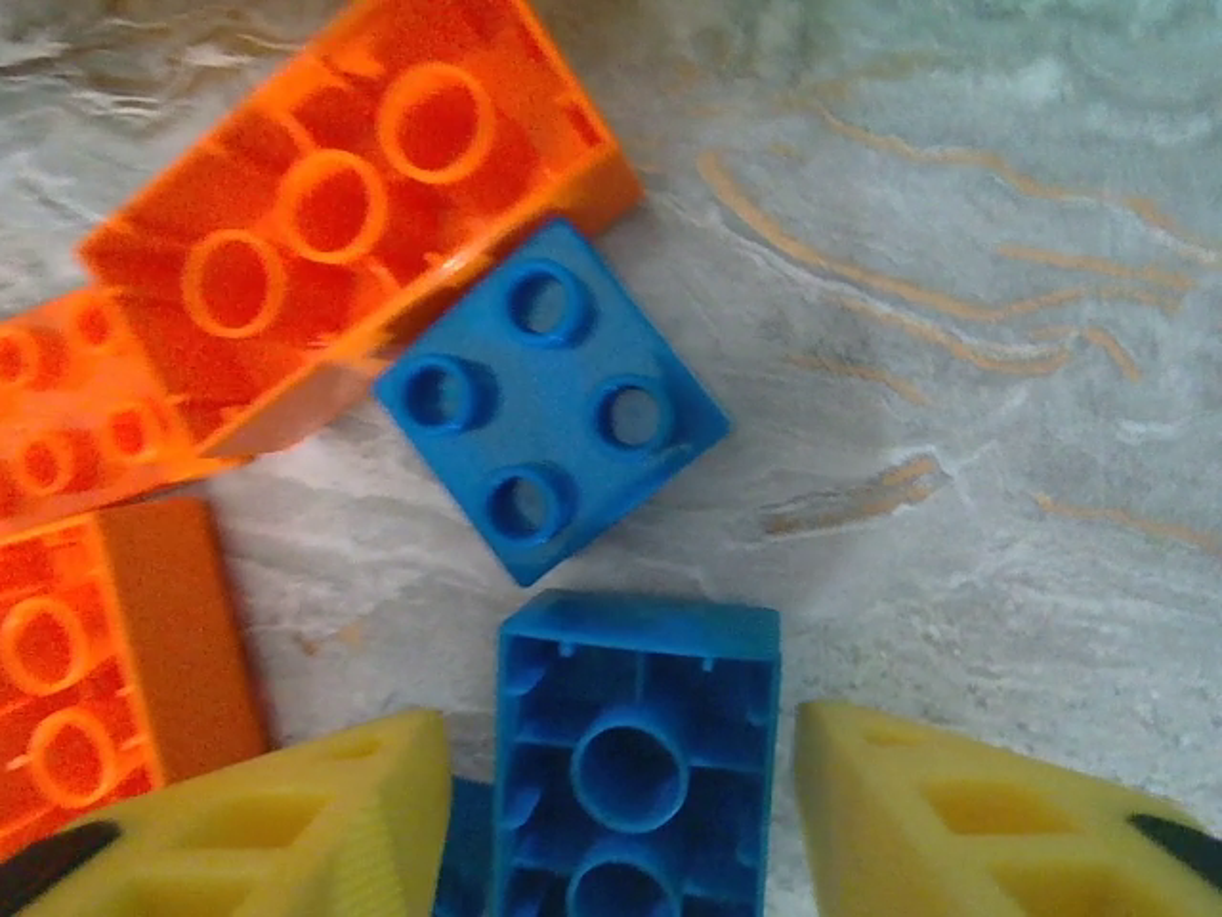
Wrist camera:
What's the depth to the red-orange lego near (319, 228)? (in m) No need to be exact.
0.09 m
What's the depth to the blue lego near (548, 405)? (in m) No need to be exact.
0.08 m
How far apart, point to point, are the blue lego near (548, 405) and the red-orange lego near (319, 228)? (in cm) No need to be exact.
4 cm
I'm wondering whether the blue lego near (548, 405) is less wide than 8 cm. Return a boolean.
true
